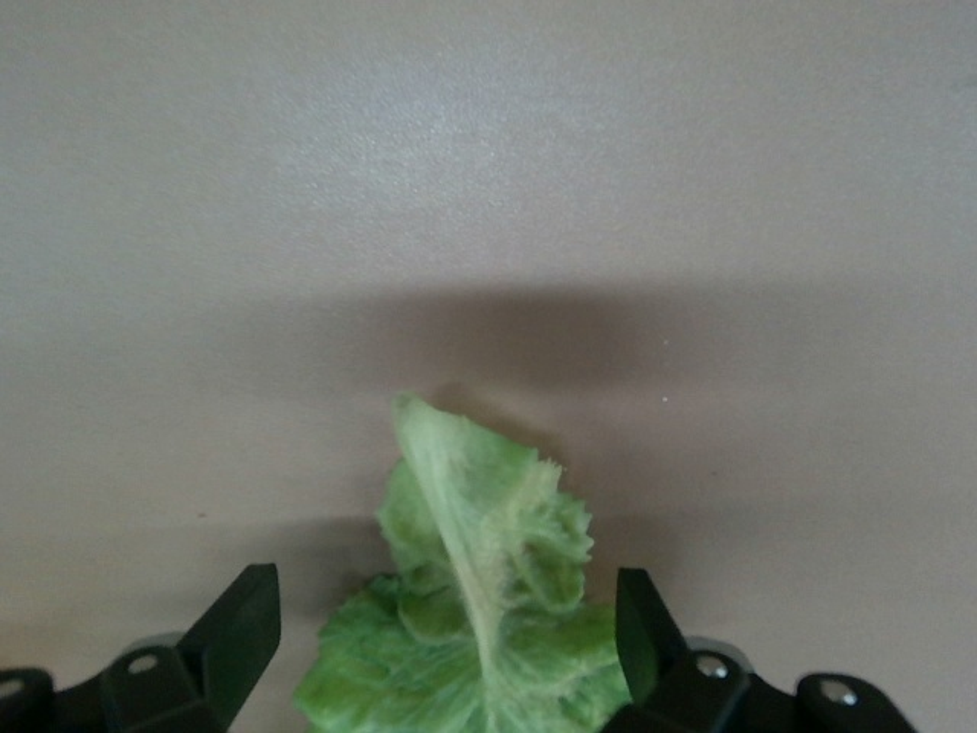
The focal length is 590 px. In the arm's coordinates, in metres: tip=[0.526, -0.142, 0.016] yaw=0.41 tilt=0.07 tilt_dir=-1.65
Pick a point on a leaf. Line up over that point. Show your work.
Leaf: pixel (480, 640)
Where the gripper would land: (453, 584)
Offset right in the picture ≈ 0.007 m
Offset up in the picture ≈ -0.018 m
Picture right, in the arm's axes = (cos(yaw), sin(yaw)) = (cos(0.41), sin(0.41)) = (0.917, 0.399)
Picture up, in the arm's axes = (-sin(yaw), cos(yaw)) = (-0.399, 0.917)
Move = offset right * picture right + offset up * picture up = 0.007 * (0.917, 0.399) + (-0.018) * (-0.399, 0.917) = (0.014, -0.014) m
New position = tip + move = (0.526, -0.142) + (0.014, -0.014) = (0.540, -0.156) m
Length of the move = sqrt(0.014^2 + (-0.014)^2) = 0.01980 m
Already lined up (within 0.02 m)? 0.01980 < 0.02, so yes
